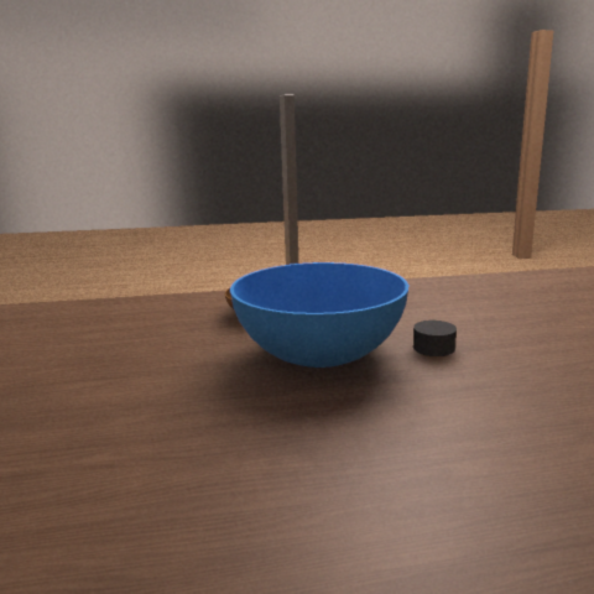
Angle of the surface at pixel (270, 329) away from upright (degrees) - 17 deg
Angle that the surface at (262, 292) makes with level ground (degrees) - 72 deg
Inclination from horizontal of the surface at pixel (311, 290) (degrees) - 66 deg
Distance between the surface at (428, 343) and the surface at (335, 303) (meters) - 0.119 metres
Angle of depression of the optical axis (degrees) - 18 deg
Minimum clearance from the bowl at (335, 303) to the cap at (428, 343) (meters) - 0.021 metres
